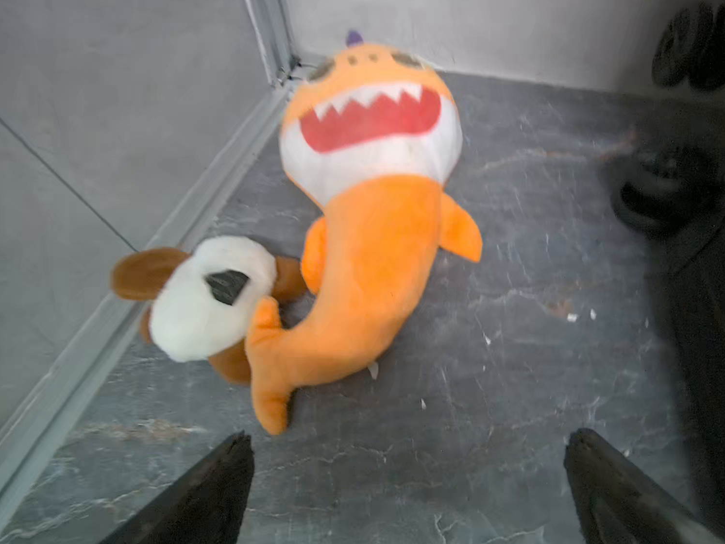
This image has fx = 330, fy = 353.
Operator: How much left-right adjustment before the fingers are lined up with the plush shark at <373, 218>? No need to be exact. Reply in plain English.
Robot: 18 mm left or so.
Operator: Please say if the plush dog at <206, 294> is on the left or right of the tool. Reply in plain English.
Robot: Left for the plush dog at <206, 294>.
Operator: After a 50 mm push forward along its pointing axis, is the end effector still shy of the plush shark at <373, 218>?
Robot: yes
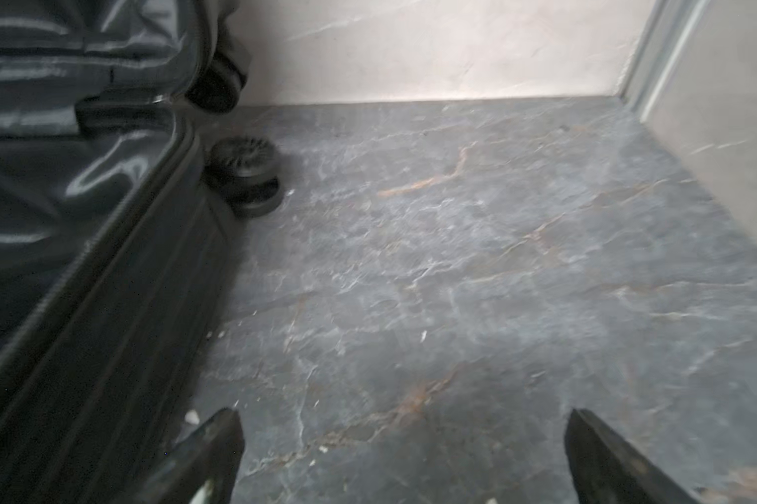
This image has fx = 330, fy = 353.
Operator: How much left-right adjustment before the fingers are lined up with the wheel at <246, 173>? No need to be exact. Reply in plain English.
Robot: 127 mm left or so.
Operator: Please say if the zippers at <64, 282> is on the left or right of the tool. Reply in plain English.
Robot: Left for the zippers at <64, 282>.
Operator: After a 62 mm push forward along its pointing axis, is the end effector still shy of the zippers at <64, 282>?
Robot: no
